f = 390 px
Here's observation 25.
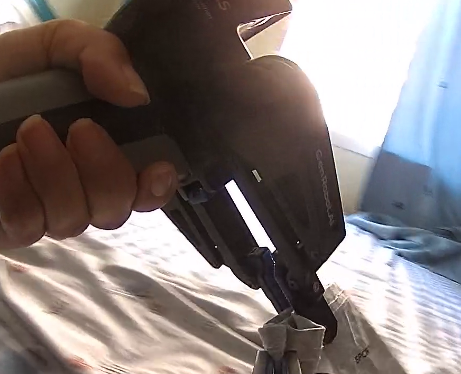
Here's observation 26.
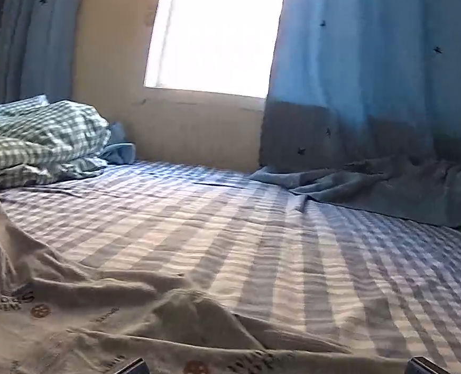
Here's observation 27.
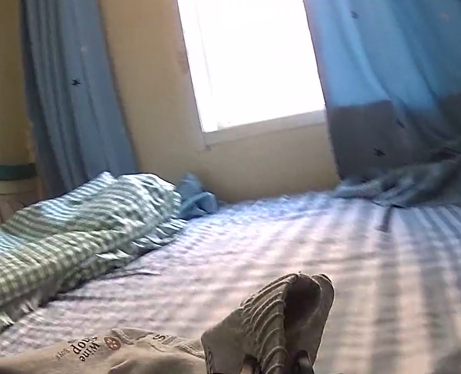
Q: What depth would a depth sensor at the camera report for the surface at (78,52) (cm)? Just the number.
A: 151.6
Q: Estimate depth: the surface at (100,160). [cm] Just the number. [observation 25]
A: 14.2
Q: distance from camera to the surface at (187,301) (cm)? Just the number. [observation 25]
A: 36.1
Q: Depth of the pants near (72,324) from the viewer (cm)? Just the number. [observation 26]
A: 26.2
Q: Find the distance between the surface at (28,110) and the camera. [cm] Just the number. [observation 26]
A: 105.8
